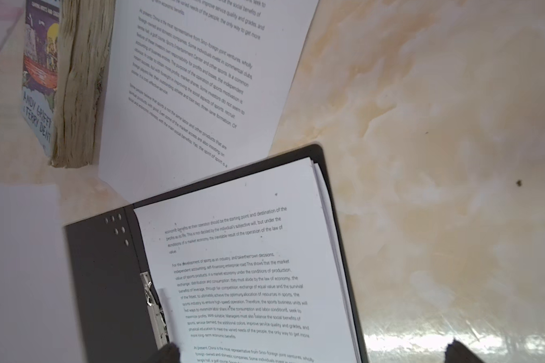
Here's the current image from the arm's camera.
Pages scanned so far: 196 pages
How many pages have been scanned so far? So far, 196 pages have been scanned.
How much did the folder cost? I can't tell the folder's price from the photo.
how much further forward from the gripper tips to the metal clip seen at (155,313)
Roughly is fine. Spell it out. fifteen centimetres
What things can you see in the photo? A folder, printed papers, a book, a marble-look surface
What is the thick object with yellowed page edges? It is a paperback book.
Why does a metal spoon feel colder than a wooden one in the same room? Metal conducts heat away from your hand faster than wood does.
